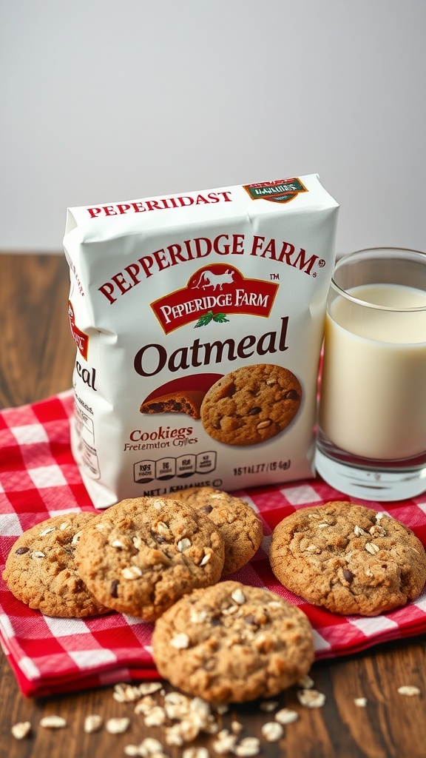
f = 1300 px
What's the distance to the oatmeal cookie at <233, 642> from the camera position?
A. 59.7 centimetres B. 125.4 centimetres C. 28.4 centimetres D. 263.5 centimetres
A
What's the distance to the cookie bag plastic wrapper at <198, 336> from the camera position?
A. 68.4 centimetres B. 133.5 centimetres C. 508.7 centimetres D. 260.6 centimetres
A
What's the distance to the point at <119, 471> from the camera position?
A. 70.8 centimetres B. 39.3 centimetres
A
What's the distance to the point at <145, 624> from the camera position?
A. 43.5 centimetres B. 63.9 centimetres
B
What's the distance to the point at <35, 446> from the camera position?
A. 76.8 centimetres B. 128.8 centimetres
A
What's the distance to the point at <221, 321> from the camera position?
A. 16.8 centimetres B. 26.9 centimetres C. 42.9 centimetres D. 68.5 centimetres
D
